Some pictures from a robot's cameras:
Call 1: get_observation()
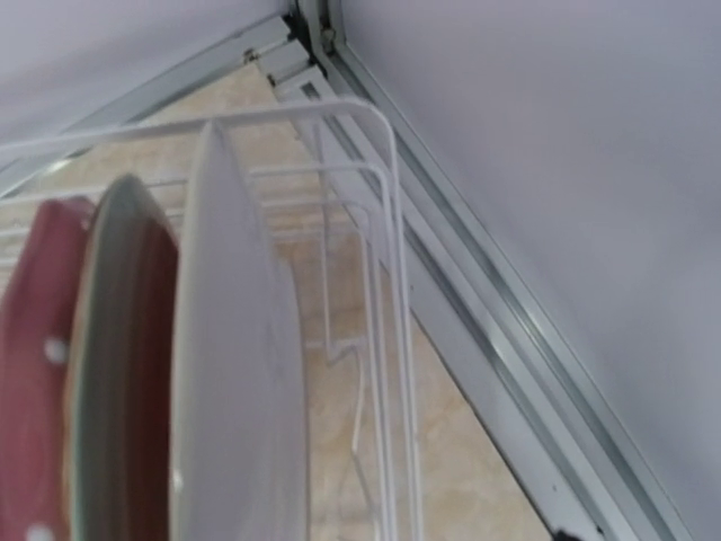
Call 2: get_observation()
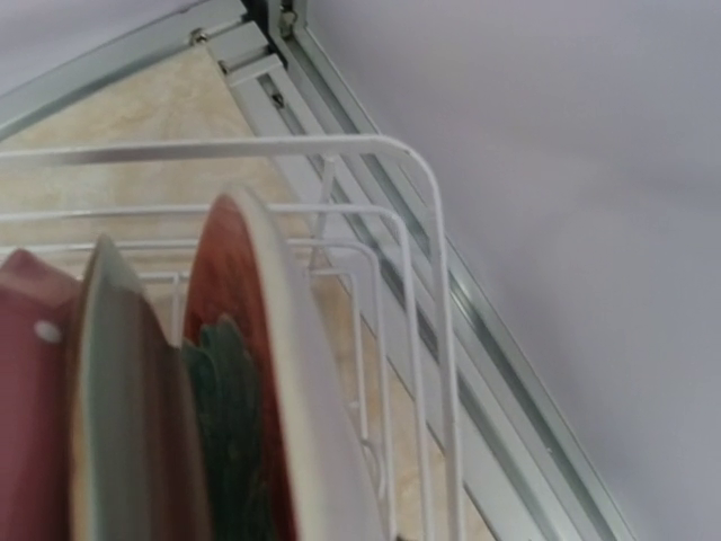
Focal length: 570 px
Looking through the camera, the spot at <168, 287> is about 273 millimeters away.
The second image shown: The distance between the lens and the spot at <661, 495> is 248 millimeters.
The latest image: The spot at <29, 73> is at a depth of 299 millimeters.
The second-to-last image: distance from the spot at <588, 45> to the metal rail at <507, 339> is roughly 178 millimeters
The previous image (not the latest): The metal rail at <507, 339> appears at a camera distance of 324 millimeters.
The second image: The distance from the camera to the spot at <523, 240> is 267 millimeters.
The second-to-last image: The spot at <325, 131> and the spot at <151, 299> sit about 250 millimeters from each other.
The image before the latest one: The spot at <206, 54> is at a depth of 400 millimeters.
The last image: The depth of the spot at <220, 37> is 337 millimeters.
